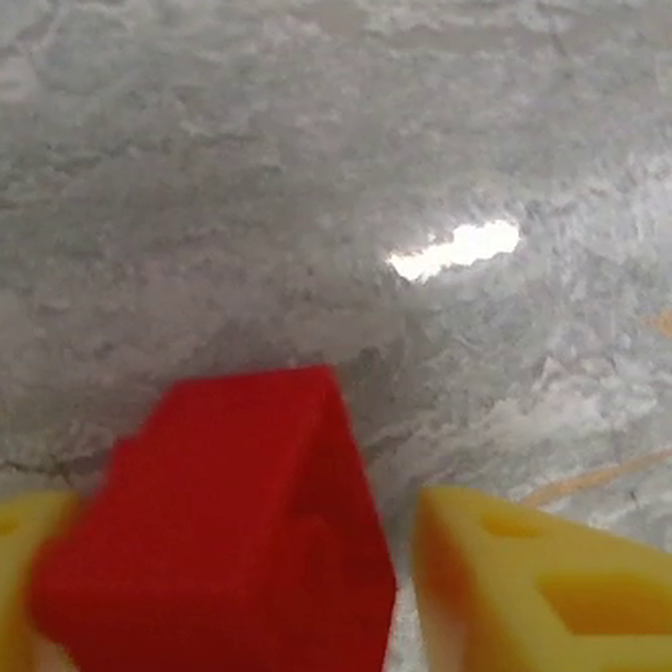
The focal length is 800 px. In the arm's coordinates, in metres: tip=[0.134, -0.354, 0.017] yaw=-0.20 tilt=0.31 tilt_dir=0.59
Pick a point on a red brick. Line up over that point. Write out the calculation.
Red brick: pixel (216, 564)
Spot straight below the gripper: (247, 529)
Gap right in the image ≈ -0.008 m
Gap up in the image ≈ 0.016 m (measured parallel to the ground, though from here the point appears below the landing spot)
Image right, in the arm's axes = (cos(yaw), sin(yaw)) = (cos(-0.20), sin(-0.20)) = (0.980, -0.199)
Image up, in the arm's axes = (-sin(yaw), cos(yaw)) = (0.199, 0.980)
Move = gap right · image right + gap up · image up = -0.008 · (0.980, -0.199) + 0.016 · (0.199, 0.980) = (-0.005, 0.017) m
Target = tip + move = (0.134, -0.354) + (-0.005, 0.017) = (0.129, -0.337) m
Distance to move = √((-0.005)² + 0.017²) = 0.018 m
Lined up already (within 0.02 m)? 0.018 < 0.02, so yes
